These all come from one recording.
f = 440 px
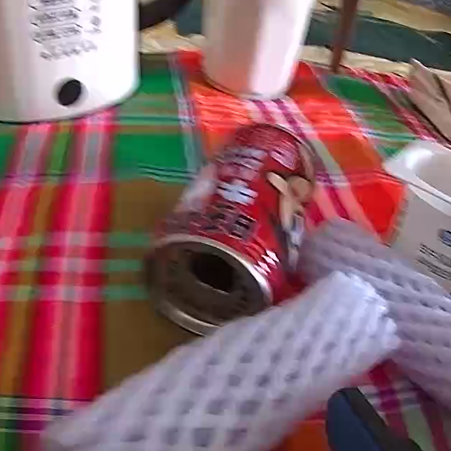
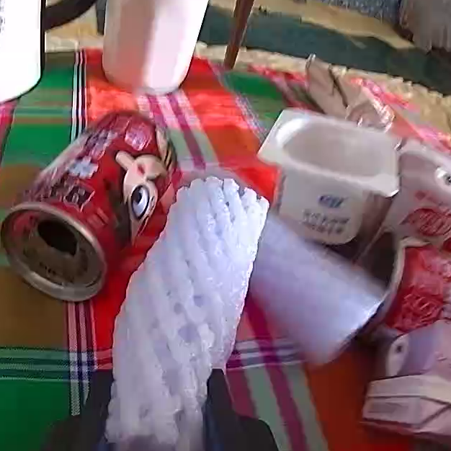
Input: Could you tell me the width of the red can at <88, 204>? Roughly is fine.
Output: 5 centimeters
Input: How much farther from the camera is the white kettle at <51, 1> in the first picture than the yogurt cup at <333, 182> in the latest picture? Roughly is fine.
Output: 6 centimeters
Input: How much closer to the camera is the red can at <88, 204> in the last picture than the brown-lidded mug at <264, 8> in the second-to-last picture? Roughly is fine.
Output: 11 centimeters
